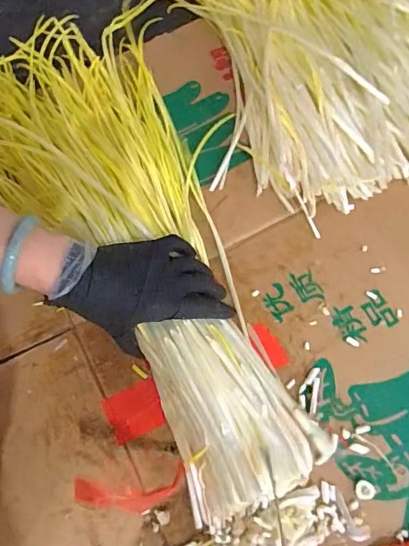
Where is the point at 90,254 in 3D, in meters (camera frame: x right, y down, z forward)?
(-0.100, -0.017, 0.364)

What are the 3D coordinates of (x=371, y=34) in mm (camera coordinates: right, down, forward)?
(178, -265, 509)

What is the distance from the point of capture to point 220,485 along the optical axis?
352 mm

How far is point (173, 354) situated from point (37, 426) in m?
0.160

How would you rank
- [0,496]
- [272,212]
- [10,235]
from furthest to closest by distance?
[272,212] > [0,496] > [10,235]

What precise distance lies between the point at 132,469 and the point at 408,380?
272 millimetres

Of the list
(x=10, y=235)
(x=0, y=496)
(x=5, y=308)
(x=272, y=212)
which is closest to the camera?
(x=10, y=235)

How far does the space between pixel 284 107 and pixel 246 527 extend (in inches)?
16.00

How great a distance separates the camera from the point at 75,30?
20.98 inches

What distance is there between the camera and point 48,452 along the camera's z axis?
408 millimetres

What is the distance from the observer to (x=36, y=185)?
432mm

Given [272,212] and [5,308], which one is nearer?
[5,308]

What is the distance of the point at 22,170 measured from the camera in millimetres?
432

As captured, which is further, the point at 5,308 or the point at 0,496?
the point at 5,308

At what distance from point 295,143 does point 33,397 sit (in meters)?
0.376

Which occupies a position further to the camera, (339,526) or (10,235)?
(339,526)

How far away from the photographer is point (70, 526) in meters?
0.391

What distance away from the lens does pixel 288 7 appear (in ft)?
1.712

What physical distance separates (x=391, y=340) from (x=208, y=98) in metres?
0.330

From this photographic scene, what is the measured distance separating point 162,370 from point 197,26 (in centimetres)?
42.1

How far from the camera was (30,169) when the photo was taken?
0.428m

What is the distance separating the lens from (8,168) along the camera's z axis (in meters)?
0.437

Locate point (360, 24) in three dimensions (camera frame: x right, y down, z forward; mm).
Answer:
(167, -278, 511)
